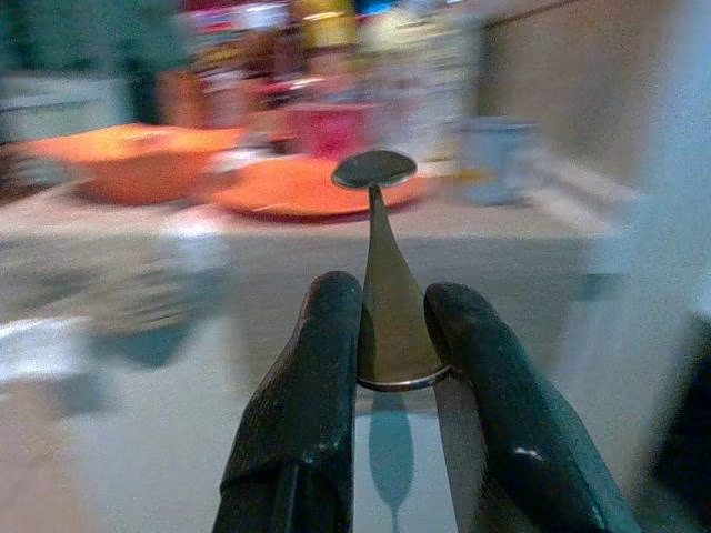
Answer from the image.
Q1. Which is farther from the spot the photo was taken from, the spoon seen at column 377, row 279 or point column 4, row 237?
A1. point column 4, row 237

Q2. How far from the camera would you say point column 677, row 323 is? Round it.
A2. 42 centimetres

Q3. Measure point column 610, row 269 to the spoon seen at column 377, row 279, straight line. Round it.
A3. 35 centimetres

